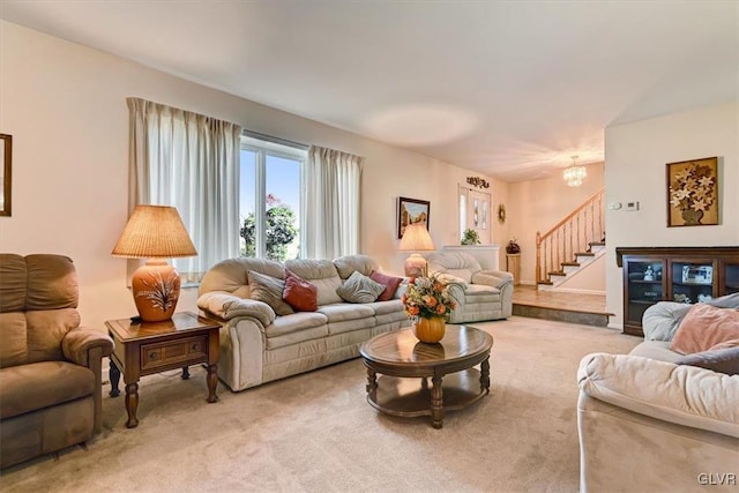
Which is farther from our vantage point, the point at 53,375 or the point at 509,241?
the point at 509,241

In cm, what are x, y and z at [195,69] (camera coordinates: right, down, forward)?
(-158, -161, 323)

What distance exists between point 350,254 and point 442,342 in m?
2.46

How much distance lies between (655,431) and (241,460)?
1.84 meters

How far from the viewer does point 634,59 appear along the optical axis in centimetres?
301

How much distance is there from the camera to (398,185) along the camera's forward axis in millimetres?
5762

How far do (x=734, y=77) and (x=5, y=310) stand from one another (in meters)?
6.20

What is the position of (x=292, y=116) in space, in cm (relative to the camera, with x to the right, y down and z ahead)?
(-93, -158, 429)

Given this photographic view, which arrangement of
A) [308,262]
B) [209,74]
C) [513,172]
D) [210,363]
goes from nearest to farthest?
1. [210,363]
2. [209,74]
3. [308,262]
4. [513,172]

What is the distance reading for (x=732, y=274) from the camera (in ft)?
12.4

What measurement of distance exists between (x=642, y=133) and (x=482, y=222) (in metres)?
3.58

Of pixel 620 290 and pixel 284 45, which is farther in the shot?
pixel 620 290

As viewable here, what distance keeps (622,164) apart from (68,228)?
20.1 feet

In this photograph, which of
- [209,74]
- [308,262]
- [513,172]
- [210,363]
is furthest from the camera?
[513,172]

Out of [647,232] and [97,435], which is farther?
[647,232]

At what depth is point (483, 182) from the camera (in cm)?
775

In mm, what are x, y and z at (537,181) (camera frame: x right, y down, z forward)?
(3921, -1509, 8281)

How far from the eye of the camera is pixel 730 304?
223 cm

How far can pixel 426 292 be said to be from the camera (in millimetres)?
2576

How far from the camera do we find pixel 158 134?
3197mm

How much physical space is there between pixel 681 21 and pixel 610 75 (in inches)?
32.5

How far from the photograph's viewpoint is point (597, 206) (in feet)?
23.4

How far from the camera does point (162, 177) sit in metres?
3.23
